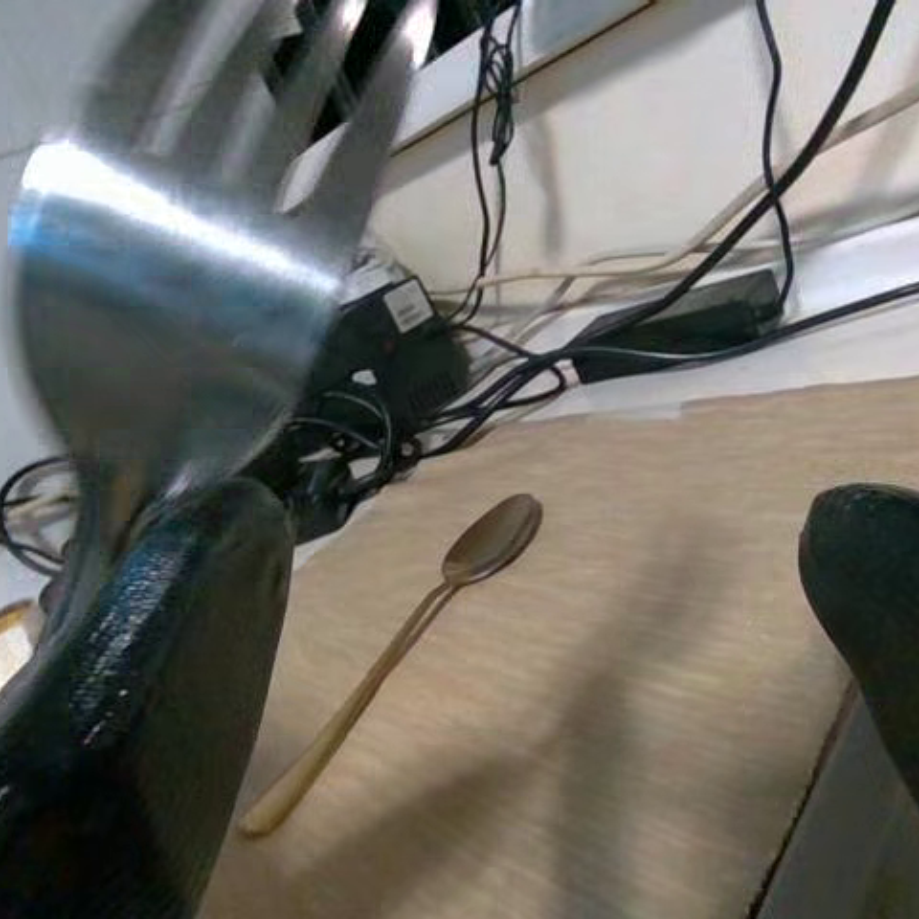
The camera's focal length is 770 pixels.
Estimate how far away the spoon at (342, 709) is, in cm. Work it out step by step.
Real span ≈ 19.0 cm
Opposite edges: (239, 827), (533, 496)
Apparent span = √((533 - 239)² + (827 - 496)²) = 443 px
Distance from the camera = focal length · real span / apparent span = 770 · 19.0 / 443 = 33.0 cm
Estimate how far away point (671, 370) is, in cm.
48.3
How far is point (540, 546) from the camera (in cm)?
34.1
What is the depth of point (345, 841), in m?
0.225
